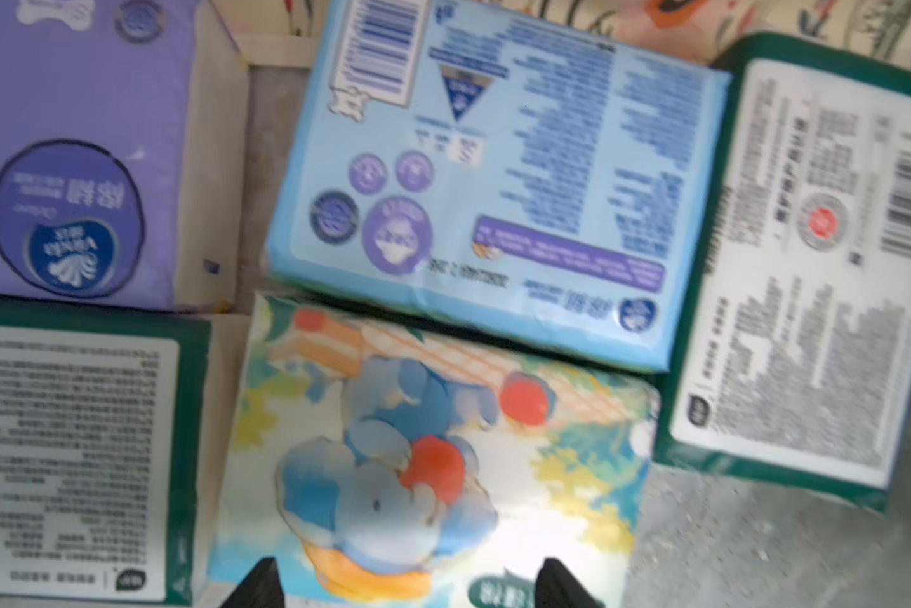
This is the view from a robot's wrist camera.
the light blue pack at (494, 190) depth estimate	13.8 cm
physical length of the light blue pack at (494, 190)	13.5 cm
